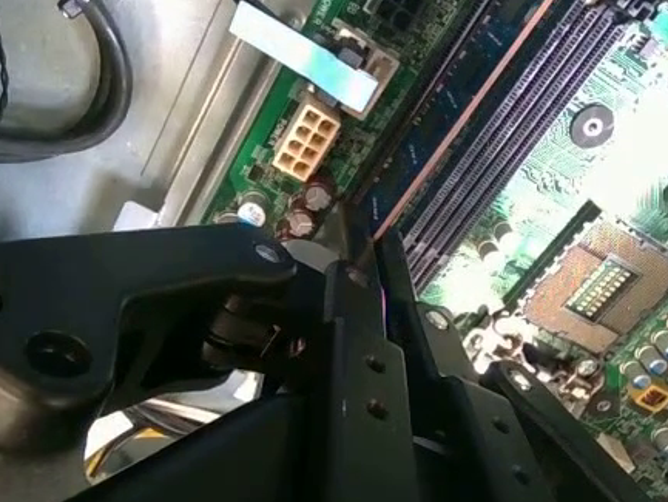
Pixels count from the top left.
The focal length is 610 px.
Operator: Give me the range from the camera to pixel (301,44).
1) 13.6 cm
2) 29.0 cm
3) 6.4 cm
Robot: 1
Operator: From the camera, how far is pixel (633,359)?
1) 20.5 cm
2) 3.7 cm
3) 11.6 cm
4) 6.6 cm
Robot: 1
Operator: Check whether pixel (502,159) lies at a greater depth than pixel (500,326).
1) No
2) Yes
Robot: 1
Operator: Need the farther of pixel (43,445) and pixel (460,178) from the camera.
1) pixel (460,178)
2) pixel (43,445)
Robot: 1
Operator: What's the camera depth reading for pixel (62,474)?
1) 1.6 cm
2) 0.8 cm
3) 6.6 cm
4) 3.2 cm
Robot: 3
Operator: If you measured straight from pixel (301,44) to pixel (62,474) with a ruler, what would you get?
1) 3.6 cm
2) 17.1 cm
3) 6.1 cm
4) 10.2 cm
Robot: 4
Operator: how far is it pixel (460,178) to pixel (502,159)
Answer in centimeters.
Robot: 1.2 cm
